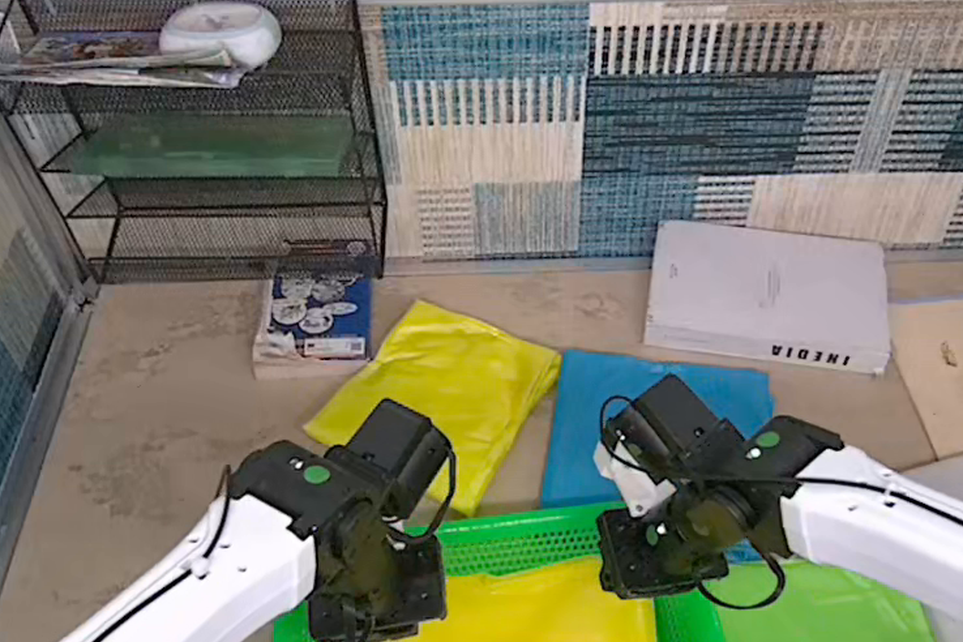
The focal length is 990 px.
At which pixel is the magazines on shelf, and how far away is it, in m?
(93, 58), 0.943 m
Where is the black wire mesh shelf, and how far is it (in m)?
(278, 166), 0.956 m
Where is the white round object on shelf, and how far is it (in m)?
(249, 34), 0.897 m
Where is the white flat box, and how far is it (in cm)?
(803, 300), 114.7 cm
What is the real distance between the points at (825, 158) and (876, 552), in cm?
71.4
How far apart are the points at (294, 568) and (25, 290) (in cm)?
79.4
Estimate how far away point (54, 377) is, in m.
1.190
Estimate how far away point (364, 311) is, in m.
1.160
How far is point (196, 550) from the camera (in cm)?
52.6
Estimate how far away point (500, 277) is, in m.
1.229
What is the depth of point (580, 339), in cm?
116.2
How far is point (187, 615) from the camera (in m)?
0.496
